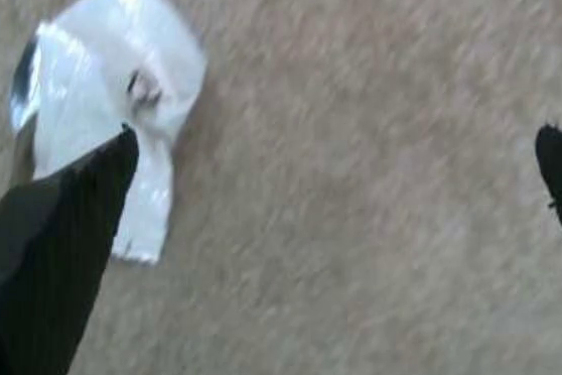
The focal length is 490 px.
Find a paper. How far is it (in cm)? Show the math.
Location: (109, 87)
Edge pixels: (12, 82), (183, 123)
Apparent size = √((183 - 12)² + (123 - 82)²) = 176 px
Actual size ≈ 5.5 cm
Distance = focal length × actual size / apparent size = 490 × 5.5 / 176 = 15.3 cm
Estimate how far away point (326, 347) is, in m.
0.17
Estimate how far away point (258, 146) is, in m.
0.19
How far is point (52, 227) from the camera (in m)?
0.08
